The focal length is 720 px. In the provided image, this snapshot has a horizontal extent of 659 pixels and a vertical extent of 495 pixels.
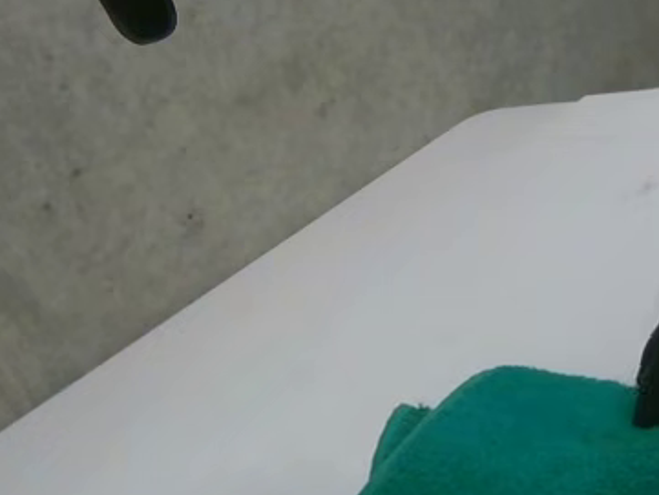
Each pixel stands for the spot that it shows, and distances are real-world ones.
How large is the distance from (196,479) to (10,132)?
1.191ft

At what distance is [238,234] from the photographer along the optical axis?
78.6 cm

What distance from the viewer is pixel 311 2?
32.05 inches

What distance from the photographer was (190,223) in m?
0.75

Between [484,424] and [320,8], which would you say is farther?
[320,8]

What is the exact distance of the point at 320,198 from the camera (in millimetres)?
843

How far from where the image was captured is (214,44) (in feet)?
2.46

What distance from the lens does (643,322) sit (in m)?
0.41

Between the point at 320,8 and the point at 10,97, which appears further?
the point at 320,8

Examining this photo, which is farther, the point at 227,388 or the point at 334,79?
the point at 334,79

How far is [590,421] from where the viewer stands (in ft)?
0.99

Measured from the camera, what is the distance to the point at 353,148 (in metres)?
0.86

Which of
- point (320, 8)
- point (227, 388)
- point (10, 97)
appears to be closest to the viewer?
point (227, 388)

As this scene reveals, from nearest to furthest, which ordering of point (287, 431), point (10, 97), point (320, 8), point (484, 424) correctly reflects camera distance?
point (484, 424) → point (287, 431) → point (10, 97) → point (320, 8)

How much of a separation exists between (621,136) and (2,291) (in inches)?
22.99

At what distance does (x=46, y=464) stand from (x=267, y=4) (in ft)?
1.62

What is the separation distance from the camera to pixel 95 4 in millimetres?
681

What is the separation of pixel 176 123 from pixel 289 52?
0.16 metres

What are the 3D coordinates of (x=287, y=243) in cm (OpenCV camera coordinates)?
(-4.4, -0.5, 80.2)

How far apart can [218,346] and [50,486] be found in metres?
0.16

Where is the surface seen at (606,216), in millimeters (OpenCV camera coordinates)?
(217, -24, 539)

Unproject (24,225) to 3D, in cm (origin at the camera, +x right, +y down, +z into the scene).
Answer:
(-26.4, -2.1, 66.4)

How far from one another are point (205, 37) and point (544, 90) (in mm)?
566
